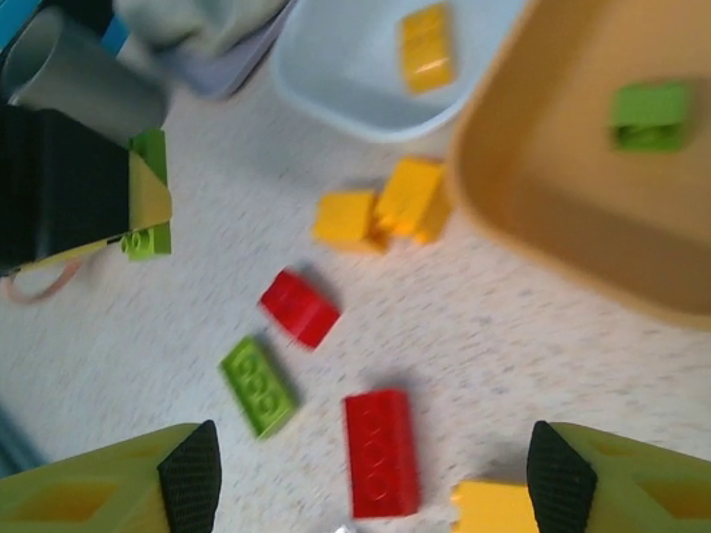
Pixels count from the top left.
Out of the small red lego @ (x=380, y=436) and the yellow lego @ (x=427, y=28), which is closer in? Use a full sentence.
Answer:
In this photo, of the small red lego @ (x=380, y=436) and the yellow lego @ (x=427, y=28), the one closer to the camera is the small red lego.
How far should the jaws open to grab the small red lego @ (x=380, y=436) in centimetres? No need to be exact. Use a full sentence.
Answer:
The span of the small red lego @ (x=380, y=436) from edge to edge is 4 cm.
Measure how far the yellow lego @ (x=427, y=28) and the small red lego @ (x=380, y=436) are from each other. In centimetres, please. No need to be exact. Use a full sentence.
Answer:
A string stretched from the yellow lego @ (x=427, y=28) to the small red lego @ (x=380, y=436) would measure 26 cm.
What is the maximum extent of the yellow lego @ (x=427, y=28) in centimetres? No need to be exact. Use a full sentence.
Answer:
The object referred to as the yellow lego @ (x=427, y=28) is roughly 6 cm long.
